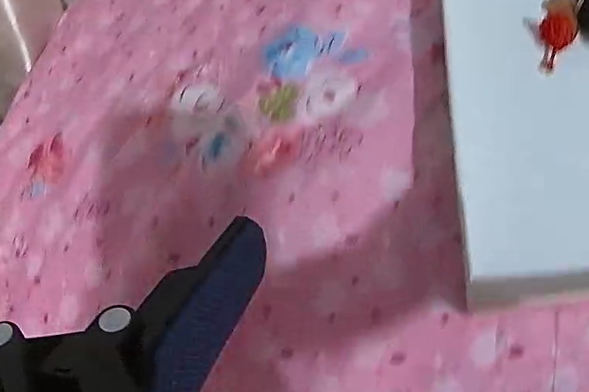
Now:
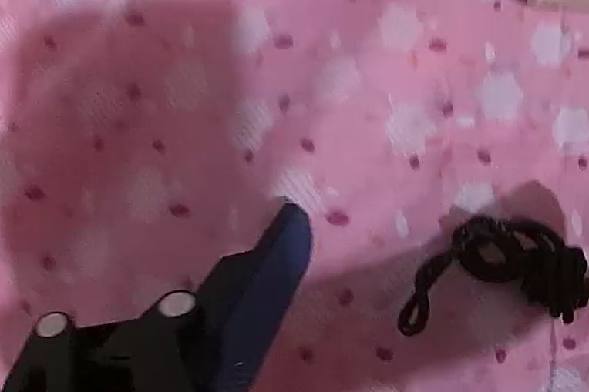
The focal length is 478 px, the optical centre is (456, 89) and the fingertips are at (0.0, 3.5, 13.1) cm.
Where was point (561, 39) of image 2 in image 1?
[496, 343]
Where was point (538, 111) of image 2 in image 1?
out of view
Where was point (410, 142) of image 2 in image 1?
out of view
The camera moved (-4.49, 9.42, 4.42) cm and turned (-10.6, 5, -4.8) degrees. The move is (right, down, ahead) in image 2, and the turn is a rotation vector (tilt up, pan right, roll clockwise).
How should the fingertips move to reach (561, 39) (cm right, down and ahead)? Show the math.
Same point in image 1: (496, 343)
Lens distortion: too large to triangulate
Estimated depth: about 16.5 cm
Right of the camera = (x - centre x) * depth / focal length = (561 - 456) * 16.5 / 478 = 3.6 cm
Down from the camera = (y - centre y) * depth / focal length = (39 - 89) * 16.5 / 478 = -1.7 cm
Offset = (right, down, depth) - fingertips = (3.6, -1.7, 16.5) - (0.0, 3.5, 13.1) = (3.6, -5.2, 3.4) cm
Would closing now pinch that exact spot? no
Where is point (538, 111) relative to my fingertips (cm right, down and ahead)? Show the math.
Same point in image 1: out of view, so can't triangulate
Estimated depth: about 15.1 cm
Right of the camera = (x - centre x) * depth / focal length = (538 - 456) * 15.1 / 478 = 2.6 cm
Down from the camera = (y - centre y) * depth / focal length = (111 - 89) * 15.1 / 478 = 0.7 cm
Offset = (right, down, depth) - fingertips = (2.6, 0.7, 15.1) - (0.0, 3.5, 13.1) = (2.6, -2.8, 2.0) cm
Would closing now pinch that exact spot? no
